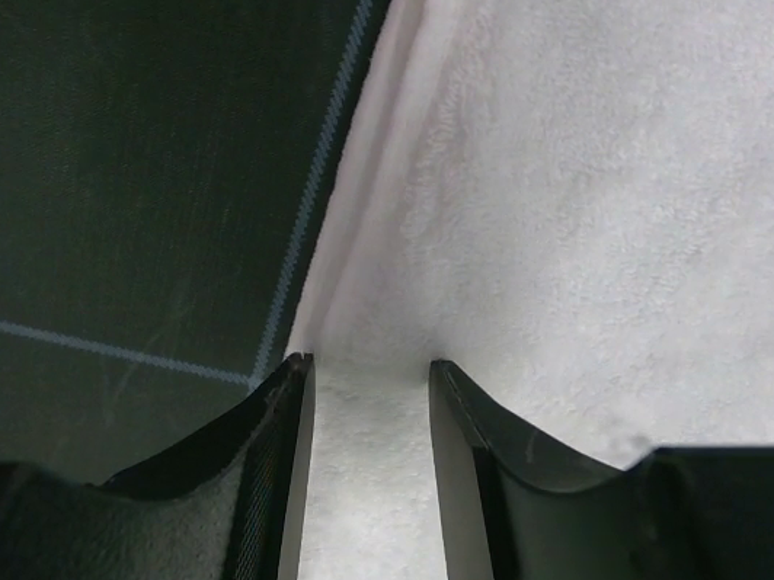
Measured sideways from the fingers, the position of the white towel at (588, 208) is 0.06 m to the right.
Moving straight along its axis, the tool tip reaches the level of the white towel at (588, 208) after 0.03 m.
